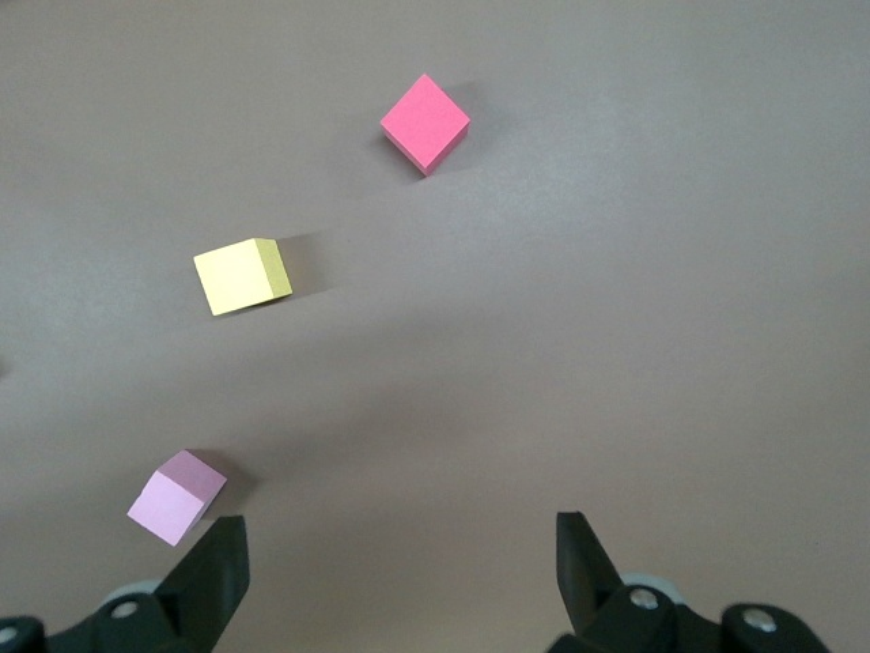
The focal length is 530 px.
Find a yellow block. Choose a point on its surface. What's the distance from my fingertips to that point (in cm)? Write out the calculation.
Where the fingertips would meet: at (403, 520), depth ≈ 16.4 cm
Yellow block: at (245, 276), depth ≈ 50.0 cm
Forward = object depth - fingertip depth = 50.0 - 16.4 = 33.6 cm
Right of the fingertips ≈ -17.3 cm
Down from the fingertips ≈ -10.9 cm
Total distance = sqrt(forward^2 + right^2 + down^2) = sqrt(33.6^2 + (-17.3)^2 + (-10.9)^2) = 39.3 cm
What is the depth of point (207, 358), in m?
0.575
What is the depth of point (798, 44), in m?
0.509
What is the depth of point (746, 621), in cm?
9.5
